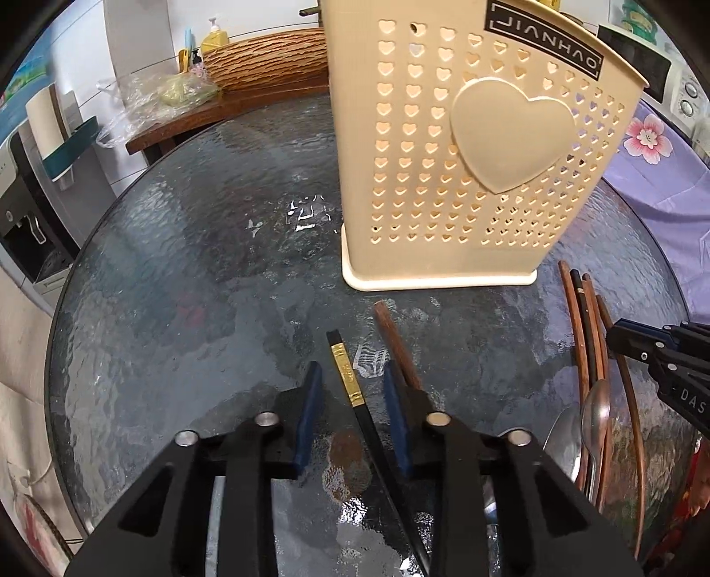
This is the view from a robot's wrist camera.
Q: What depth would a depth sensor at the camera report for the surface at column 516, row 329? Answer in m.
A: Approx. 0.143 m
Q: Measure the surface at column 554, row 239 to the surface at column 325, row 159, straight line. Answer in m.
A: Approx. 0.220 m
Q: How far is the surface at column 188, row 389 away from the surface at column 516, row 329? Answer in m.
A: Approx. 0.192 m
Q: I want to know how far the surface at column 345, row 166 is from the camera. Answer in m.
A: Approx. 0.094 m
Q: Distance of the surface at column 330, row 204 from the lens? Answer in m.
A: Approx. 0.204 m
